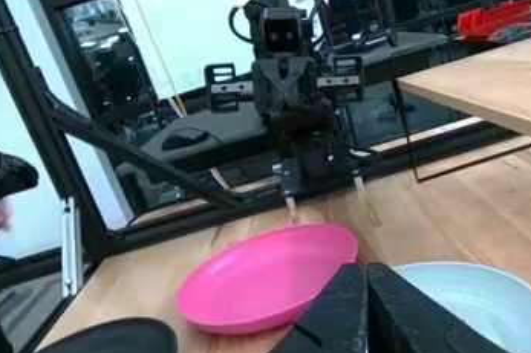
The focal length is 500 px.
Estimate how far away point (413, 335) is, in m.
0.07
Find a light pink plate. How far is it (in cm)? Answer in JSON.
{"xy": [256, 283], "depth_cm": 55.0}
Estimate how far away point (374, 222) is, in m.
0.62
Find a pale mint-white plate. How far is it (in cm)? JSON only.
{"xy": [490, 298], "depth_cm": 38.3}
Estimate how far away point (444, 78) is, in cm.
56.1
